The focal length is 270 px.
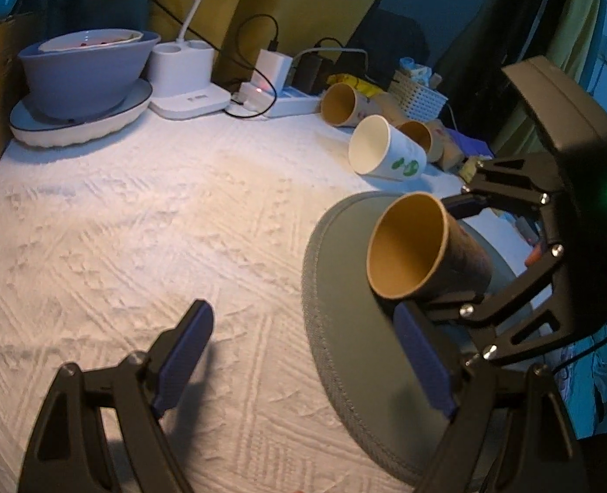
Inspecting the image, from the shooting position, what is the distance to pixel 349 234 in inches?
8.67

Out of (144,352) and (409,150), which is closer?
(144,352)

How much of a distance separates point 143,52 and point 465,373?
32.2 cm

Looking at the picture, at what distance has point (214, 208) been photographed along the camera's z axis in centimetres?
18.7

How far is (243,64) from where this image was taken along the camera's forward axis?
0.320 m

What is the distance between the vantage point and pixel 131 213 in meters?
0.154

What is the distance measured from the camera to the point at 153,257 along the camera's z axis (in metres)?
0.142

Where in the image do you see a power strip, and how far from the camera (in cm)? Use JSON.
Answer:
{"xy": [282, 97], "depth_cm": 32.8}

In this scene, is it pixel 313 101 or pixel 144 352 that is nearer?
pixel 144 352

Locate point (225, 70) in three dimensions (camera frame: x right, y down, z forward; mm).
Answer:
(-115, -256, 317)

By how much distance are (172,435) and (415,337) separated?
0.372ft

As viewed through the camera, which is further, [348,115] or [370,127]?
[348,115]

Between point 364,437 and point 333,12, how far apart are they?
51.3 cm

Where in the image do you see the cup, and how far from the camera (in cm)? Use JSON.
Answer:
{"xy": [417, 254], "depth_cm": 19.5}

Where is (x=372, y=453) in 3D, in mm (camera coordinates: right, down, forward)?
(37, 112, 109)

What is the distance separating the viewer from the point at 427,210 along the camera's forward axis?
0.583 feet

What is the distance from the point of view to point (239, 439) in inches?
3.84

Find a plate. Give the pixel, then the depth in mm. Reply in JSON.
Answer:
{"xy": [85, 131], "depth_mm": 160}

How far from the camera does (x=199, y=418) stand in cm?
9.8

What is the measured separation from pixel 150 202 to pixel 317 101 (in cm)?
32.6
